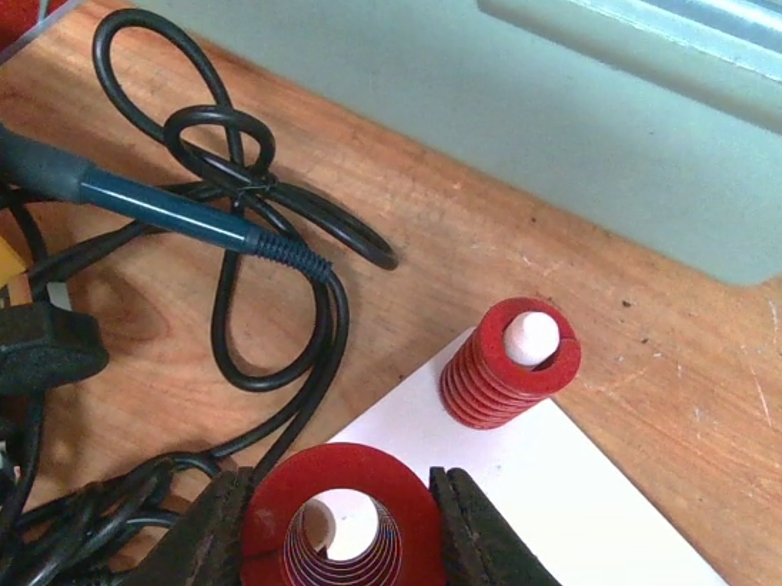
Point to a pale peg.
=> (x=318, y=523)
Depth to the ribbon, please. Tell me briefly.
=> No ribbon in view, so I can't say.
